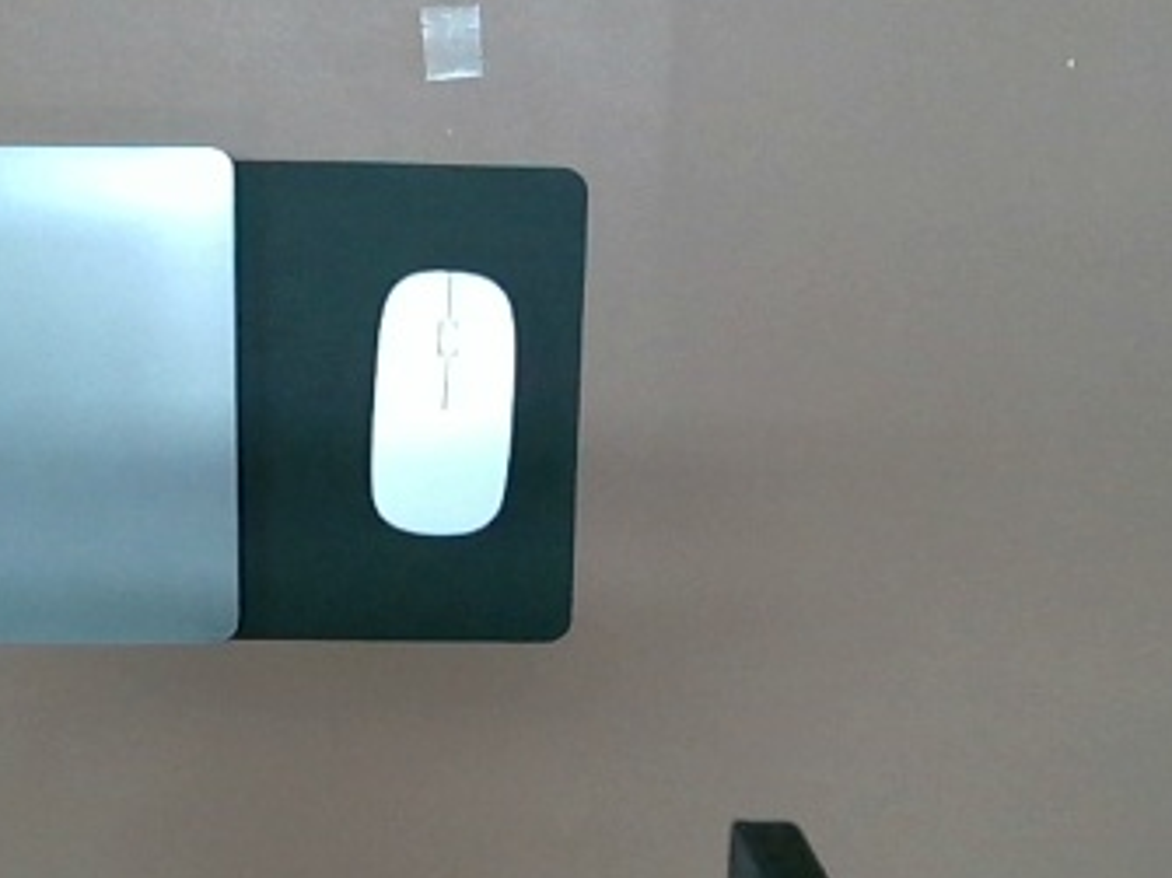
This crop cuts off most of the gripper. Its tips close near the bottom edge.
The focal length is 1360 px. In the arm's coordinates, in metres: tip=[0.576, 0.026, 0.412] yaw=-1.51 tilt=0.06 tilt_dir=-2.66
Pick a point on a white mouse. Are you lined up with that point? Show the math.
White mouse: at (442, 449)
Where the gripper would land: (368, 346)
Offset right in the picture ≈ 0.030 m
Offset up in the picture ≈ -0.045 m
Picture right, in the arm's axes = (cos(yaw), sin(yaw)) = (cos(-1.51), sin(-1.51)) = (0.061, -0.998)
Picture up, in the arm's axes = (-sin(yaw), cos(yaw)) = (0.998, 0.061)
Move = offset right * picture right + offset up * picture up = 0.030 * (0.061, -0.998) + (-0.045) * (0.998, 0.061) = (-0.043, -0.033) m
New position = tip + move = (0.576, 0.026) + (-0.043, -0.033) = (0.533, -0.007) m
Distance to move = sqrt((-0.043)^2 + (-0.033)^2) = 0.054 m
Lined up (within 0.02 m)? 0.054 >= 0.02, so no
